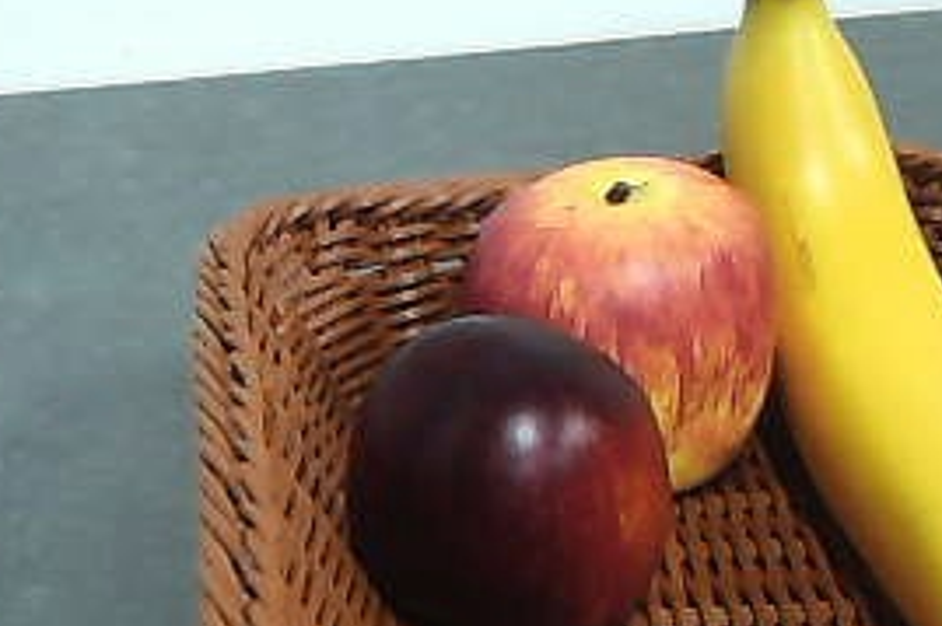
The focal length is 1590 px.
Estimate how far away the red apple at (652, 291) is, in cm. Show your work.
Actual size ≈ 6.8 cm
Endpoints: (530, 184), (764, 389)
Size in the image = √((764 - 530)² + (389 - 184)²) = 311 px
Depth = focal length × actual size / size in the image = 1590 × 6.8 / 311 = 34.8 cm
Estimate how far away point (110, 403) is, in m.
0.444
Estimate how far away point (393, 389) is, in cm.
30.8
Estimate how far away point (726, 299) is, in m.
0.331
